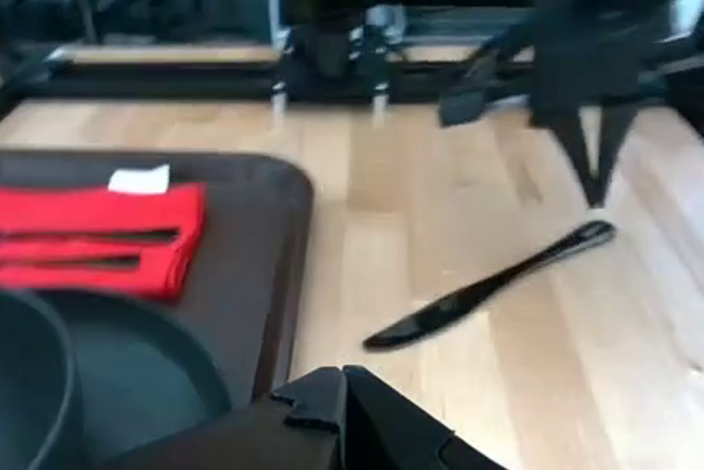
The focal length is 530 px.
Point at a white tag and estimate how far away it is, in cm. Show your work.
Position in the image: (137, 179)
Endpoints: (110, 178), (168, 178)
Span in the image = 168 - 110 = 58 px
Real span: about 5.0 cm
Depth = focal length * real span / span in the image = 530 * 5.0 / 58 = 45.7 cm
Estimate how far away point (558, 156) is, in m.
0.481
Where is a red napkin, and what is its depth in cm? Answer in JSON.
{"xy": [74, 209], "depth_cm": 42.3}
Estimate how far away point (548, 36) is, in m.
0.307
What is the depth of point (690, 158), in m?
0.472
